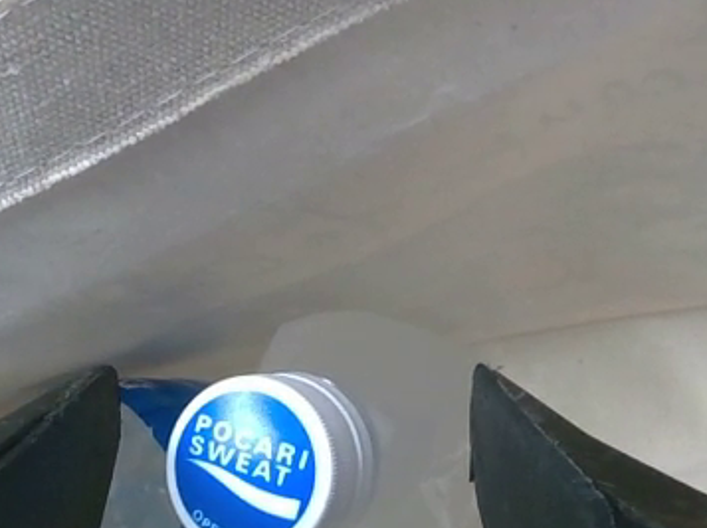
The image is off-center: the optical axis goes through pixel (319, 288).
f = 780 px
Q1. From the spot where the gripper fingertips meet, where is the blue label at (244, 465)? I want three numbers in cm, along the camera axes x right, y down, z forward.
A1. [-0.6, 0.9, -2.7]

